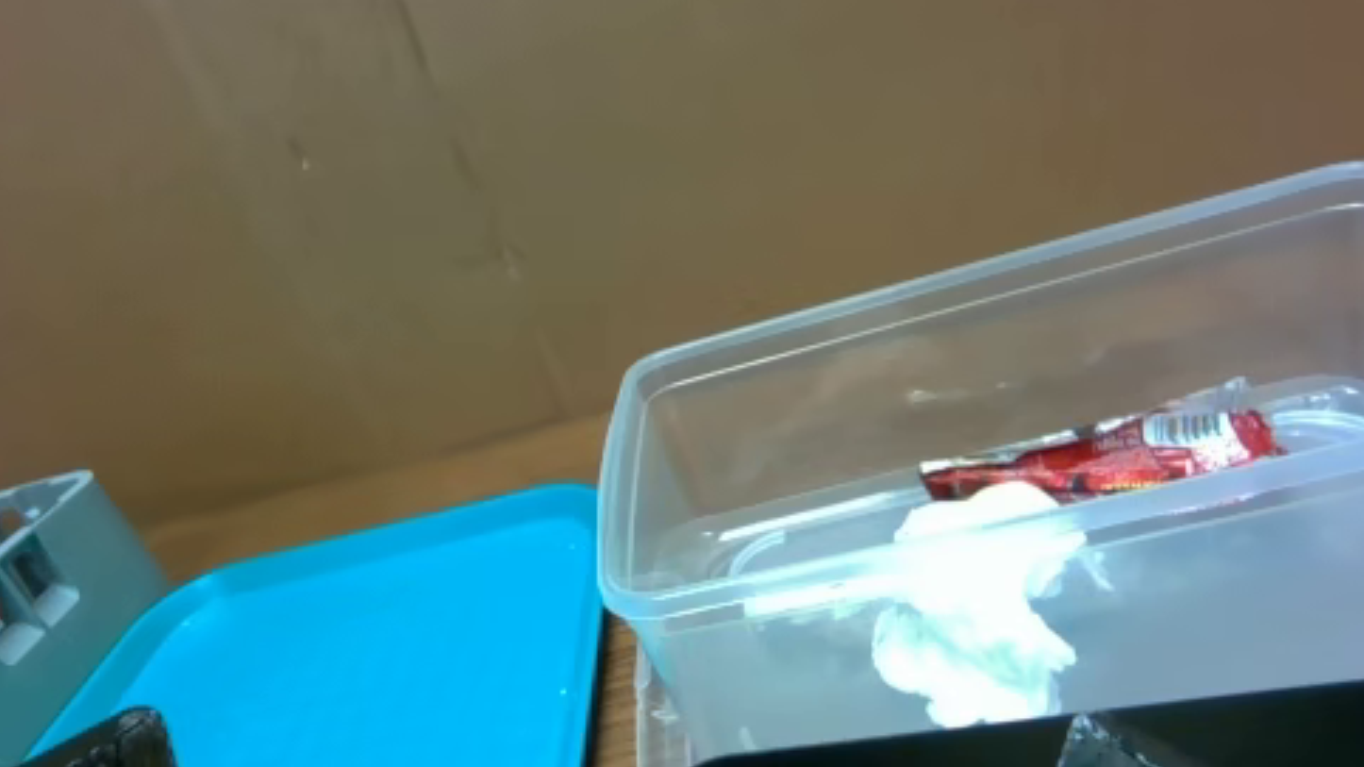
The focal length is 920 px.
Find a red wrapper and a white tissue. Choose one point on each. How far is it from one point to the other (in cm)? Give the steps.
Red wrapper: pixel (1133, 454), depth ≈ 36.0 cm
White tissue: pixel (969, 652), depth ≈ 26.9 cm
Gap across the image ≈ 11.5 cm
Depth gap = 36.0 - 26.9 = 9.1 cm
Distance = sqrt(gap across the image^2 + depth gap^2) = sqrt(11.5^2 + 9.1^2) = 14.7 cm
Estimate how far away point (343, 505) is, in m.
0.656
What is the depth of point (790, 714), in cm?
28.3
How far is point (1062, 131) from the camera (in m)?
0.532
